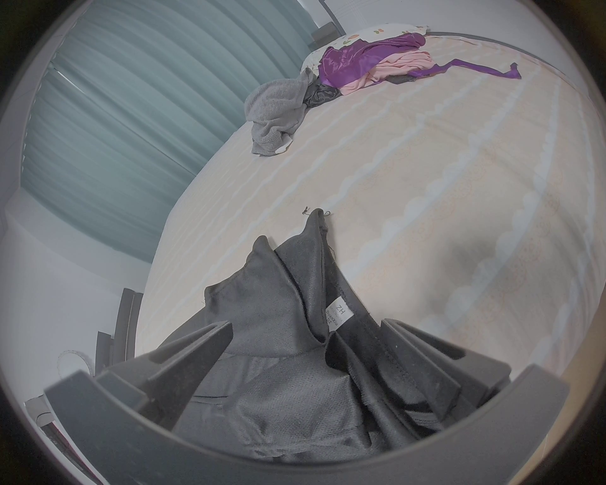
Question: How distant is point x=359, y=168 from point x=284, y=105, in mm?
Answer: 290

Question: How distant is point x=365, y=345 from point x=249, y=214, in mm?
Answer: 258

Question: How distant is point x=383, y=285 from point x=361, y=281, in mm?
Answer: 18

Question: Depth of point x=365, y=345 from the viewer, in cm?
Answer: 10.2

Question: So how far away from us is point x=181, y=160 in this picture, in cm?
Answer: 120.5

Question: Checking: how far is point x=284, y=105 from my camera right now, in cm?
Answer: 31.3

